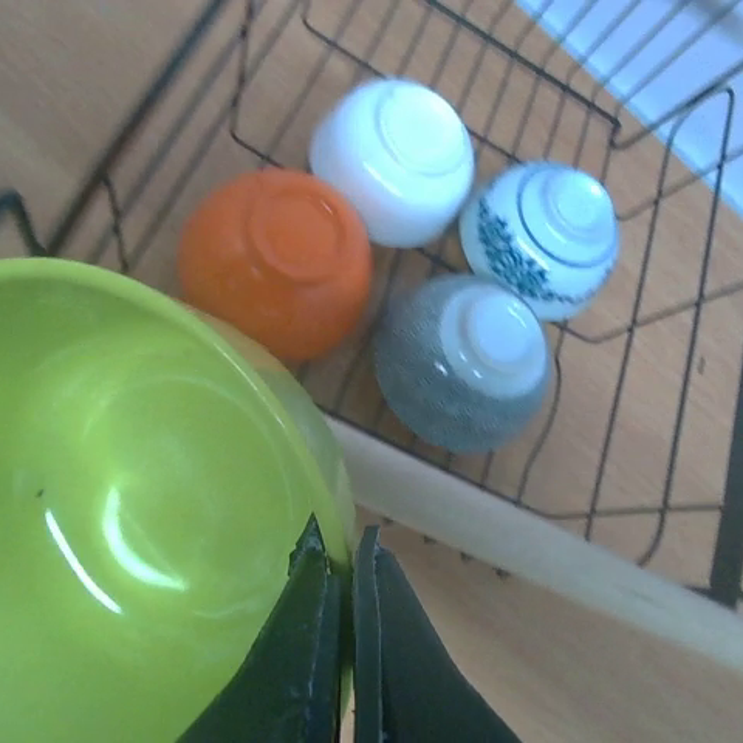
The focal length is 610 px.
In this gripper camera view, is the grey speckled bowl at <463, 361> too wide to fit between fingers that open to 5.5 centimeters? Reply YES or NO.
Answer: YES
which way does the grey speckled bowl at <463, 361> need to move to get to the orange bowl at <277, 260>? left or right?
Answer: left
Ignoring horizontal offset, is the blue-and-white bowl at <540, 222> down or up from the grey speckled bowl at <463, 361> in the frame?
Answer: up
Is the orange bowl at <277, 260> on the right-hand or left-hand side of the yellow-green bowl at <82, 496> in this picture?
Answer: right
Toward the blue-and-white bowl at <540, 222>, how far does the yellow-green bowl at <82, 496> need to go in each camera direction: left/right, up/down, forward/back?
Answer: right: 19.5 centimeters, then up: 12.6 centimeters, then forward: 23.4 centimeters
